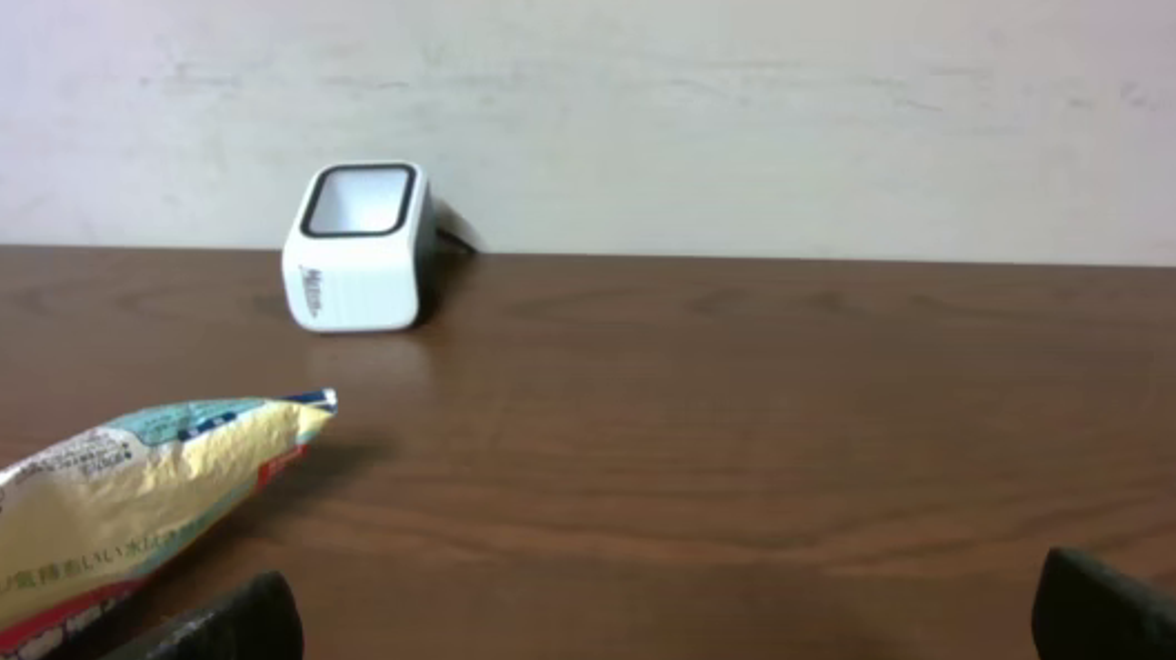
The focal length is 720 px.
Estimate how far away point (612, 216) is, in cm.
59.5
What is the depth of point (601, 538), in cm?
32.9
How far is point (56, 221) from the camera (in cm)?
63.4
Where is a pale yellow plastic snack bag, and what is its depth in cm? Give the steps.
Position in the image: (72, 523)
Opposite edges: (60, 444), (150, 571)
Apparent size = sqrt((150 - 60)^2 + (571 - 444)^2) = 156 px
True size ≈ 5.8 cm
Depth = focal length * true size / apparent size = 720 * 5.8 / 156 = 26.8 cm
